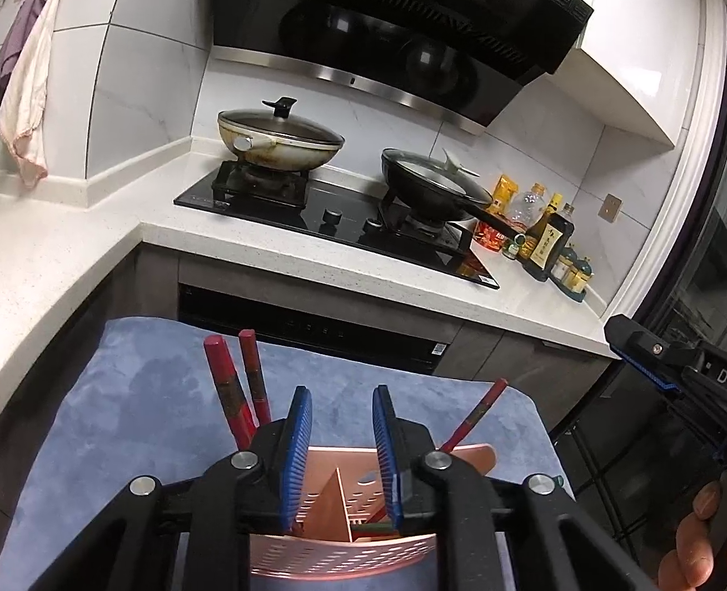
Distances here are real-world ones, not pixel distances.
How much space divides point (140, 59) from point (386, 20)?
0.606m

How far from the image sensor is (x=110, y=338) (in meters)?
0.353

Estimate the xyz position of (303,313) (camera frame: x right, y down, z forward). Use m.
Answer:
(-0.117, 0.035, 0.664)

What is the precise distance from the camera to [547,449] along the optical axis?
0.462 metres

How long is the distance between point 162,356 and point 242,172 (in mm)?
573

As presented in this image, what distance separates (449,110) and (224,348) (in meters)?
1.046

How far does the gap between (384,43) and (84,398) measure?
1.004m

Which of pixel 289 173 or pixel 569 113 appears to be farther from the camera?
pixel 569 113

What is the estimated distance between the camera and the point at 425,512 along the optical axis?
66mm

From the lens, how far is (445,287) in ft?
2.267

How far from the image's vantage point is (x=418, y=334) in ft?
2.366

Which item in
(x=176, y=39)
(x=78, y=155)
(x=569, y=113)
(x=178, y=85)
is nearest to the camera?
(x=78, y=155)

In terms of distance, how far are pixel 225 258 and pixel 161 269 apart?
143 mm

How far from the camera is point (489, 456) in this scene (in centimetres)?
24.1

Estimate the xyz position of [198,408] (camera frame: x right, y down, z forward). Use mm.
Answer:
(-182, 126, 334)

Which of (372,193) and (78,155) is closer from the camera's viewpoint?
(78,155)

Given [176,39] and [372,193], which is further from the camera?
[372,193]

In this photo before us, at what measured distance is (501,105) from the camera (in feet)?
2.850

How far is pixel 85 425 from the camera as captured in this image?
24.9 cm

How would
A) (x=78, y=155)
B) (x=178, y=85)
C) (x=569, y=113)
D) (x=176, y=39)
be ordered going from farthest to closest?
(x=569, y=113) → (x=178, y=85) → (x=176, y=39) → (x=78, y=155)

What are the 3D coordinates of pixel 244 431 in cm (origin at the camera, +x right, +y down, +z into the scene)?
(-5.6, 6.4, 14.5)

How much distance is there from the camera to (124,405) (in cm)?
29.2

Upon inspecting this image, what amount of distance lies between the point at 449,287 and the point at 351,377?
336 mm
